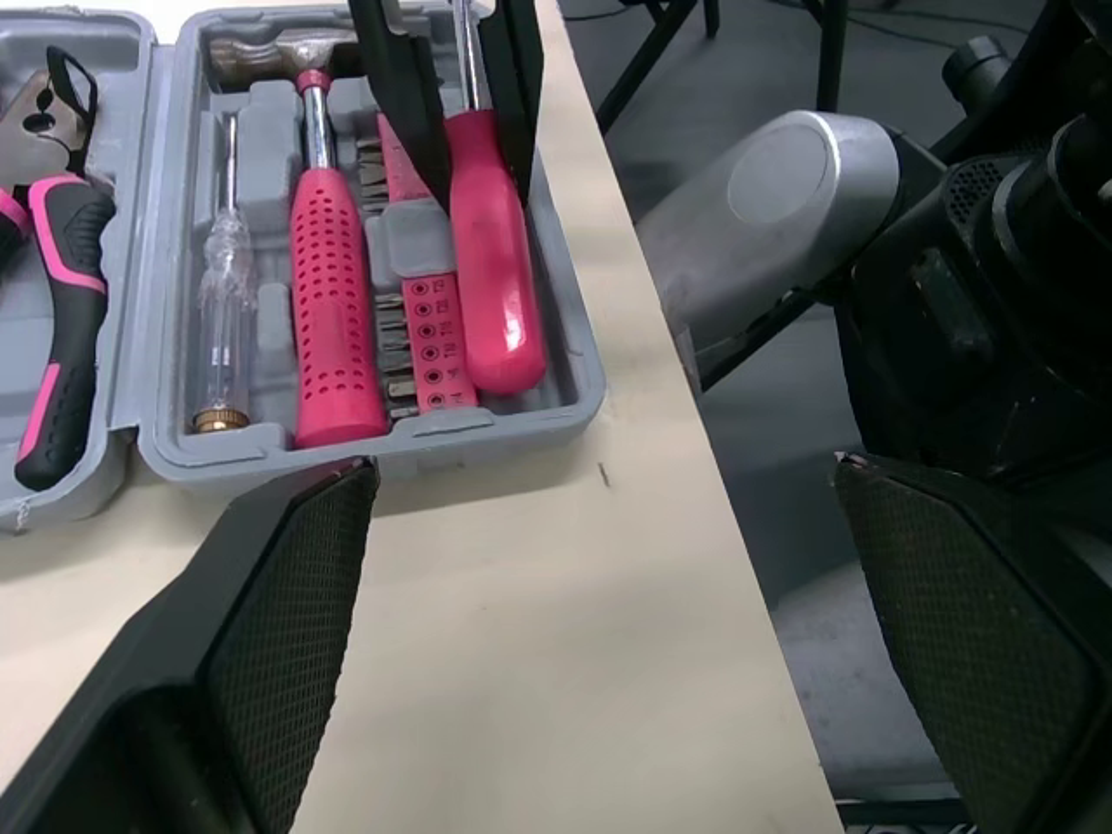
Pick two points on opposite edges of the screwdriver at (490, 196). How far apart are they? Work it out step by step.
Physical size ≈ 1.9 cm
Opposite edges: (451, 201), (516, 193)
Apparent size = √((516 − 451)² + (201 − 193)²) = 65 px
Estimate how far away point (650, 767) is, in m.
0.160
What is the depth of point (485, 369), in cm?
17.8
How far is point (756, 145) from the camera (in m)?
0.372
